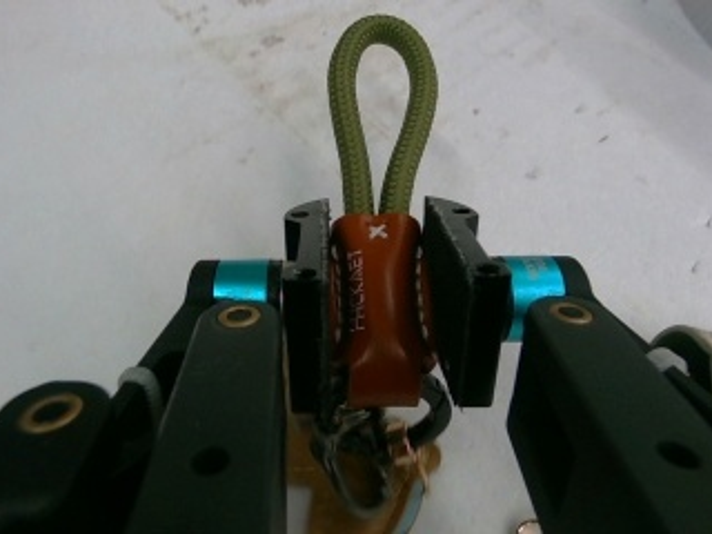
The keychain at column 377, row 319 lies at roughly 96 mm from the camera.
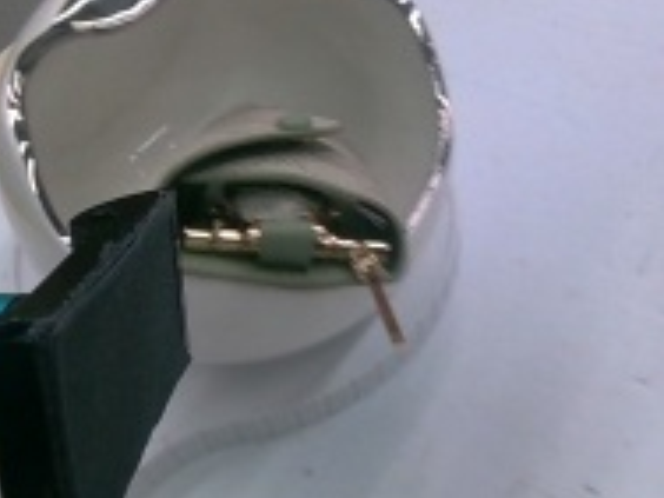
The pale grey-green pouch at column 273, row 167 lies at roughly 185 mm from the camera.
